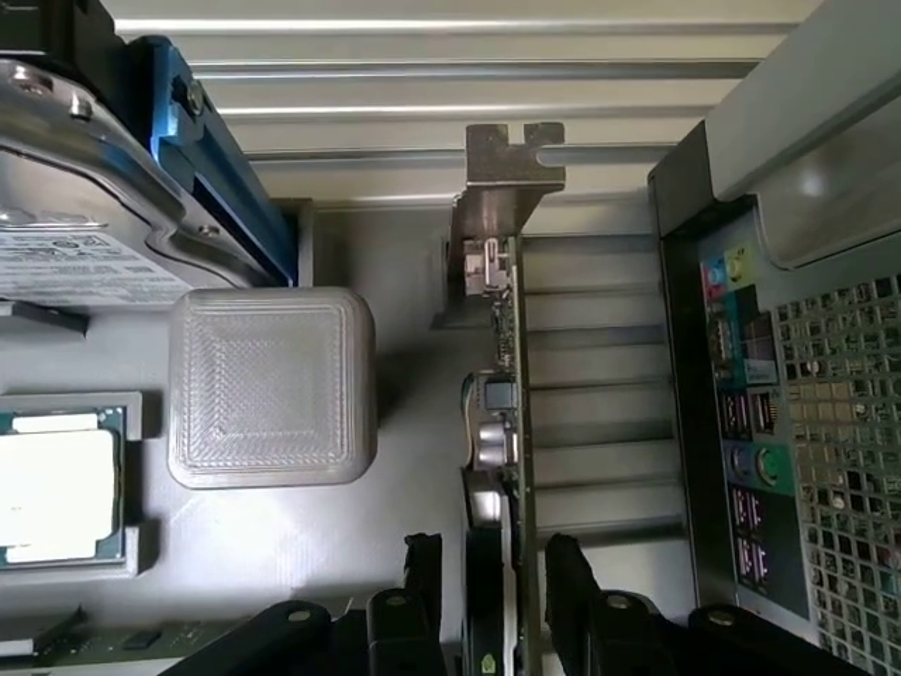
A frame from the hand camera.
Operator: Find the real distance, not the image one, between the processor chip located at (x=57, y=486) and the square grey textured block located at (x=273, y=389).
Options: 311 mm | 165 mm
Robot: 165 mm
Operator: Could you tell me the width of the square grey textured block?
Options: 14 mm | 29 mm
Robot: 29 mm
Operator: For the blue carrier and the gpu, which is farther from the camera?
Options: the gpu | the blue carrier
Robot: the gpu
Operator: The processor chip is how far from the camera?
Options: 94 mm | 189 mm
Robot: 189 mm
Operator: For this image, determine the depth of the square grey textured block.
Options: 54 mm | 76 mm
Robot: 76 mm
